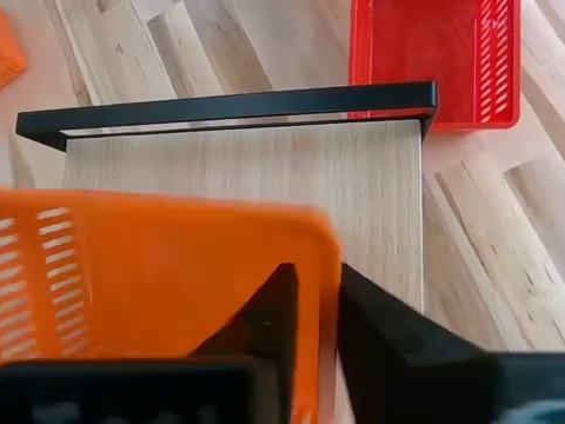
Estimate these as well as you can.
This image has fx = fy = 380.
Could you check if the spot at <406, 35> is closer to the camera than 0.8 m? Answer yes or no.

yes

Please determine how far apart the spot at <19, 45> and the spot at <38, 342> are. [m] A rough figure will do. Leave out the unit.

0.42

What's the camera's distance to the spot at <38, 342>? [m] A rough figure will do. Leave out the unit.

0.15

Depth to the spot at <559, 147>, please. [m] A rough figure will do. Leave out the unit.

0.30

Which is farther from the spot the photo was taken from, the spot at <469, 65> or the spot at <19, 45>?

spot at <19, 45>

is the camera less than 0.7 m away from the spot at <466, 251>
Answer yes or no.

yes

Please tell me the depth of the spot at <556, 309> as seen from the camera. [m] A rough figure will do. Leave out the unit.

0.29

